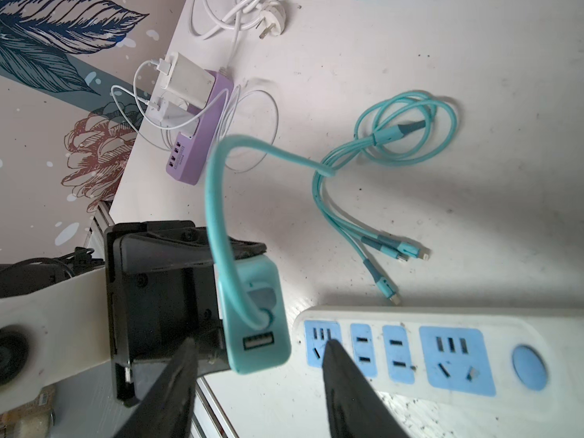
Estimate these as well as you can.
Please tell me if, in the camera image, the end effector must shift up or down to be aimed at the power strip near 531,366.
Down
